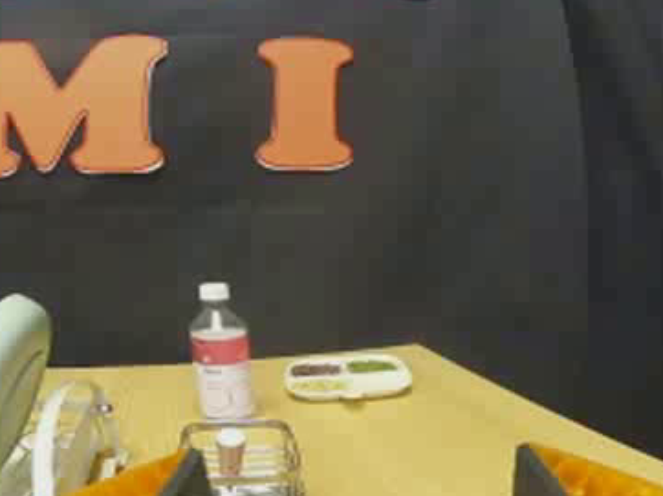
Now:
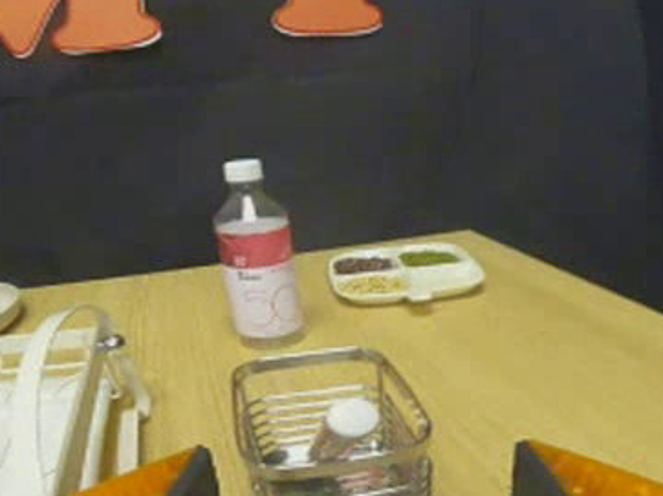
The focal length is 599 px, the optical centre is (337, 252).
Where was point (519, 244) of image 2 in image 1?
[451, 355]
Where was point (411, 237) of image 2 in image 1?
[360, 349]
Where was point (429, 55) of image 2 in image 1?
[390, 189]
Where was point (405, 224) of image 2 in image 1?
[356, 341]
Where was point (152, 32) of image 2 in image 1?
[155, 159]
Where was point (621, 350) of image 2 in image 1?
[513, 440]
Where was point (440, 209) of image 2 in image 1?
[385, 331]
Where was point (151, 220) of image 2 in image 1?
[138, 323]
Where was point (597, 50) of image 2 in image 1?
[545, 180]
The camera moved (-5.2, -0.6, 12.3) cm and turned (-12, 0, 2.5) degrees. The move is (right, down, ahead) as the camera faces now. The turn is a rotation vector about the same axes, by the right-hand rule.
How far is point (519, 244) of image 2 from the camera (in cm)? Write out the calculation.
Match in image 1: (451, 355)
Lens distortion: too large to triangulate
Depth by eye ≈ 88.9 cm
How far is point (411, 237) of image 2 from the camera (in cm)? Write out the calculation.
Match in image 1: (360, 349)
Lens distortion: too large to triangulate
Depth by eye ≈ 85.9 cm
